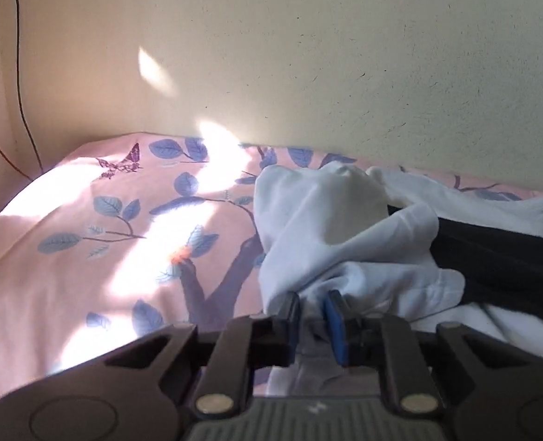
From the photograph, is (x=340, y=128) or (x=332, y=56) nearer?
(x=332, y=56)

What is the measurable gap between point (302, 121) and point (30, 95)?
1.251 feet

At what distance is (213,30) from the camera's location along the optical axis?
0.32 metres

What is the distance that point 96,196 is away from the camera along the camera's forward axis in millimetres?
311

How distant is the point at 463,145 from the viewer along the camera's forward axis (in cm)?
33.7

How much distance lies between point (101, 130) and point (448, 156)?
0.43 metres

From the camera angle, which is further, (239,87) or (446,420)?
(239,87)

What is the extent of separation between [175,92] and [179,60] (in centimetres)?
3.8

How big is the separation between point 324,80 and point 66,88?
12.99 inches

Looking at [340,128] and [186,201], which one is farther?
[340,128]

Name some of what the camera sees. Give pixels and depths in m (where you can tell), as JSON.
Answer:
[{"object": "white T-shirt", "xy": [345, 234]}, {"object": "cream wall", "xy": [308, 38], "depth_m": 0.312}, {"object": "pink floral bedsheet", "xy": [76, 234], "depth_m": 0.259}, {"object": "black garment", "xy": [526, 266]}]

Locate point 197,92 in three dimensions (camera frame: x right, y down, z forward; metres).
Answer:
(-0.085, -0.142, 0.365)

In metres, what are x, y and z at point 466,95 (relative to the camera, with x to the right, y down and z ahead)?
(0.201, -0.133, 0.307)

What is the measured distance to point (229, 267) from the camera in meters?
0.23

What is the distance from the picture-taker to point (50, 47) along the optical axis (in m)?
0.34

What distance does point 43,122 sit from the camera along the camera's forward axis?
39.7 cm

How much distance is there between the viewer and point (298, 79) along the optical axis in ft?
1.11

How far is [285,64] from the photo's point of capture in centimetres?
33.2
